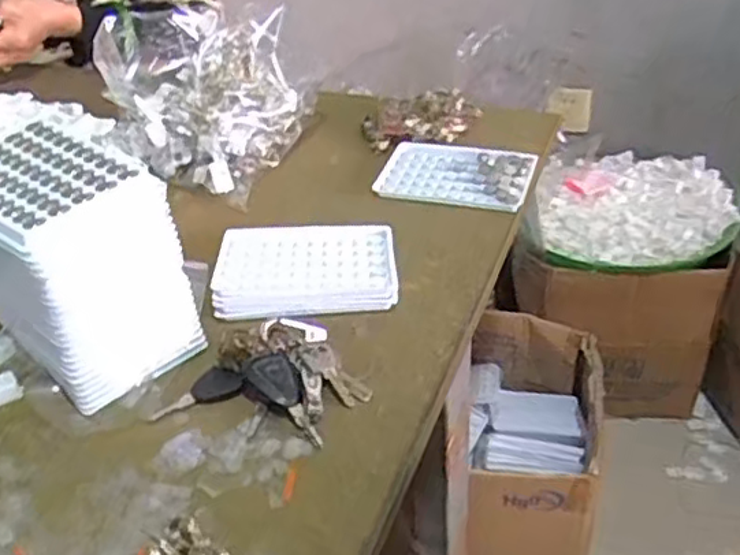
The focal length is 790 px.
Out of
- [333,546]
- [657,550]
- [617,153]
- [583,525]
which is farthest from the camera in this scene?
[617,153]

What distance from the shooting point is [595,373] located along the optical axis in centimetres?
105.3

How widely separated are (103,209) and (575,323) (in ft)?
3.055

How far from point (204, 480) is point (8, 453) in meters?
0.127

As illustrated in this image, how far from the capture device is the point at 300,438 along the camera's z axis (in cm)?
46.2

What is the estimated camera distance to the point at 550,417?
1.092m

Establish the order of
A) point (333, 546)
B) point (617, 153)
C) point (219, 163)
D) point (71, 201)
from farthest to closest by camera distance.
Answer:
point (617, 153) > point (219, 163) > point (71, 201) > point (333, 546)

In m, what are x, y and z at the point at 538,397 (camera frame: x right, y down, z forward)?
(0.239, 0.170, 1.132)

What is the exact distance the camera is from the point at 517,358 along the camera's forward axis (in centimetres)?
118.7

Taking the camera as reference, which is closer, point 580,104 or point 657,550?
point 657,550

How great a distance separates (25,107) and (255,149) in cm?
23.8

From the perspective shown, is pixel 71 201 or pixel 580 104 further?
pixel 580 104

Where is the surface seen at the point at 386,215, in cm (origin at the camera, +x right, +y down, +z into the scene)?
(1.4, -5.3, 67.2)

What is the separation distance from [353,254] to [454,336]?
0.107m

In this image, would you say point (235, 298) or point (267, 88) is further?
point (267, 88)

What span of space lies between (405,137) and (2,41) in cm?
52.5

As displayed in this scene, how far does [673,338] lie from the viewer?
126.7 centimetres

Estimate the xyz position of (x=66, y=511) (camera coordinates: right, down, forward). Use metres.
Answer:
(-0.167, 0.129, 0.426)

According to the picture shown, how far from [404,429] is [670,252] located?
911 mm

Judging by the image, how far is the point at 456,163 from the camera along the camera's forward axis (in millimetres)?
719

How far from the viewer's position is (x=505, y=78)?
1607mm

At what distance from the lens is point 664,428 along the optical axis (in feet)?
4.458

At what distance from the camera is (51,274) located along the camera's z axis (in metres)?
0.430
